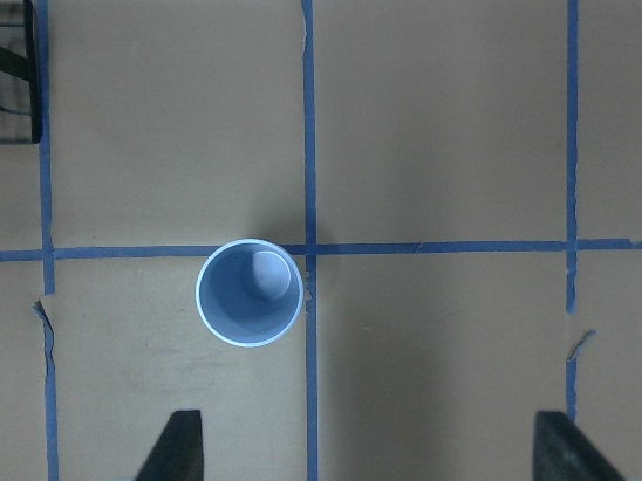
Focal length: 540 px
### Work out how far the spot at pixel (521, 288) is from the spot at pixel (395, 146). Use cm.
17.5 cm

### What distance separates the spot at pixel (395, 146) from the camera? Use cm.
49.4 cm

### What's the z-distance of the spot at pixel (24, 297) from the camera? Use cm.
50.0 cm

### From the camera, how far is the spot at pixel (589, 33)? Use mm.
488 mm

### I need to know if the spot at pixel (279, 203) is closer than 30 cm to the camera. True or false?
false

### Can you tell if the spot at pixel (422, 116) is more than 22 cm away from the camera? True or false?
true

